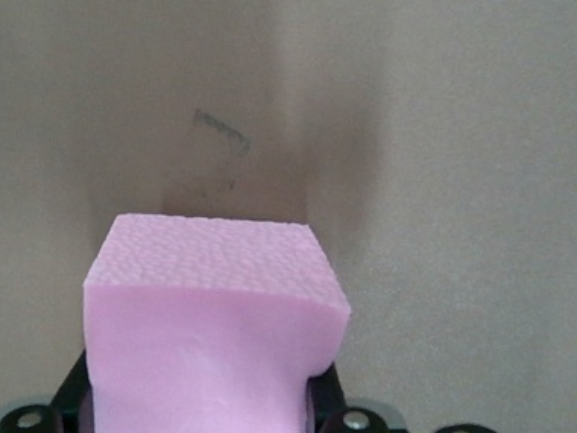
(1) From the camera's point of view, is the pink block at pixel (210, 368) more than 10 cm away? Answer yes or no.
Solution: Yes.
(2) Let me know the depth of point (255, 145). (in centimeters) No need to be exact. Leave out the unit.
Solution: 18
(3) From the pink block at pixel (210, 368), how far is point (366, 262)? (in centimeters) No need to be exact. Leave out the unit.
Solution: 8
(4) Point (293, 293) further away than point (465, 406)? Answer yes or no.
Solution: No.
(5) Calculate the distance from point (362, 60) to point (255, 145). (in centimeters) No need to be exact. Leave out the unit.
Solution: 4
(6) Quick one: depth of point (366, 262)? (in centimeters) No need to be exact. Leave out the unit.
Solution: 19
